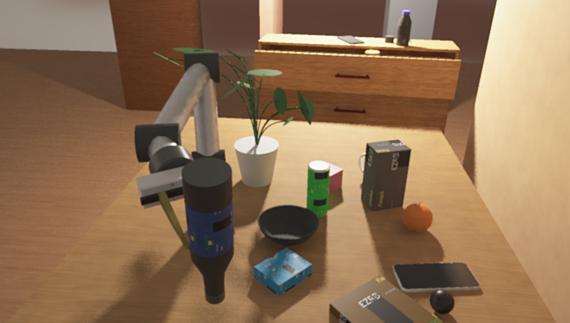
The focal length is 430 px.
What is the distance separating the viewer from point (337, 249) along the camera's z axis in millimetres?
949

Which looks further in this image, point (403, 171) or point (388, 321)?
point (403, 171)

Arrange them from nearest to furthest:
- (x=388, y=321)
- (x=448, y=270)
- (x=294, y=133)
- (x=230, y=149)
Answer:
(x=388, y=321) < (x=448, y=270) < (x=230, y=149) < (x=294, y=133)

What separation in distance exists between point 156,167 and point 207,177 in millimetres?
203

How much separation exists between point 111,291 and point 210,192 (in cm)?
46.5

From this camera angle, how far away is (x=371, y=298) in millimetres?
790

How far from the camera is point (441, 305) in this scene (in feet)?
2.496

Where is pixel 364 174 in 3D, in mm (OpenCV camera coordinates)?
(204, 34, 1099)

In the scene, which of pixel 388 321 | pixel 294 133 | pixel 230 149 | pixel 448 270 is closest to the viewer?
pixel 388 321

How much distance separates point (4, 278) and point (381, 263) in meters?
1.579

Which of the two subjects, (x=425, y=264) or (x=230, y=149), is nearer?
(x=425, y=264)

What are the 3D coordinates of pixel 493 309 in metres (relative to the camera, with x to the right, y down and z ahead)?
(0.385, 0.273, 0.794)

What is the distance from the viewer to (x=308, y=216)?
101.0 cm

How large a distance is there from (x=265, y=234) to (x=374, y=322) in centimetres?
29.8

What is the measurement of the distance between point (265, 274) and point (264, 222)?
183mm

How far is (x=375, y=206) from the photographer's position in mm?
1083

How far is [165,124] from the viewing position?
2.503 feet

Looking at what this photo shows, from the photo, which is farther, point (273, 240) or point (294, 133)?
point (294, 133)

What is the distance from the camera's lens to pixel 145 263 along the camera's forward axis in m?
0.900

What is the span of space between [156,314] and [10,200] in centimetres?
190.9

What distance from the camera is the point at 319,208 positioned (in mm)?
1041

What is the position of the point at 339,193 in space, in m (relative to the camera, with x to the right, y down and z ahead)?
(0.149, 0.087, 1.166)

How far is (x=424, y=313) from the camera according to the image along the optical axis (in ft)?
2.484
